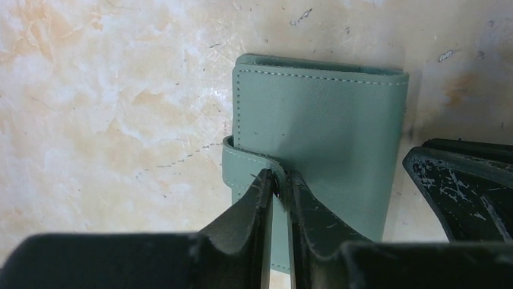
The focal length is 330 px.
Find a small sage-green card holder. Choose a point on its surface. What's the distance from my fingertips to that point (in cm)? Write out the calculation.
Where the fingertips would meet: pixel (278, 176), depth ≈ 14.9 cm
Small sage-green card holder: pixel (319, 110), depth ≈ 13.7 cm
Ahead = object depth - fingertip depth = 13.7 - 14.9 = -1.2 cm
Right of the fingertips ≈ 1.7 cm
Down from the fingertips ≈ -2.9 cm
Total distance = √(ahead² + right² + down²) = √((-1.2)² + 1.7² + (-2.9)²) = 3.6 cm
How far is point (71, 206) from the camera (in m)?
0.231
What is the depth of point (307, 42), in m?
0.148
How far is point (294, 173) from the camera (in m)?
0.136
